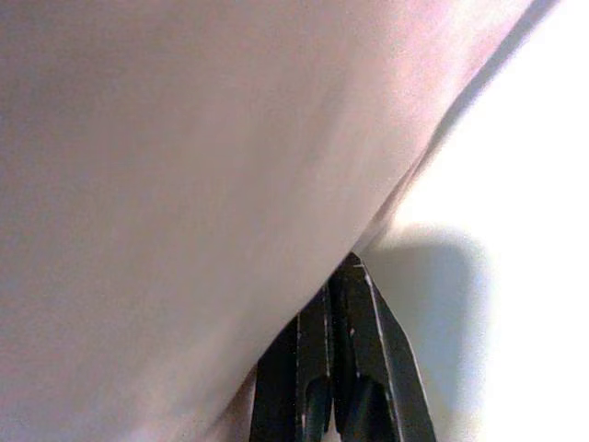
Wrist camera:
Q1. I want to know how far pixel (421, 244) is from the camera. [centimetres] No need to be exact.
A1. 11 cm

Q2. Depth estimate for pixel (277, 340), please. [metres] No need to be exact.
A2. 0.07 m

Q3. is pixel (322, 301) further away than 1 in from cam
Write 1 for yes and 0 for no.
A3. 1

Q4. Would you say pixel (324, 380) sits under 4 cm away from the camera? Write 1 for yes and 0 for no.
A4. 0

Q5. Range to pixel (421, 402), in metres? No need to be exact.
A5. 0.06 m

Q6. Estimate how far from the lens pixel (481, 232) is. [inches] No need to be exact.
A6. 4 in

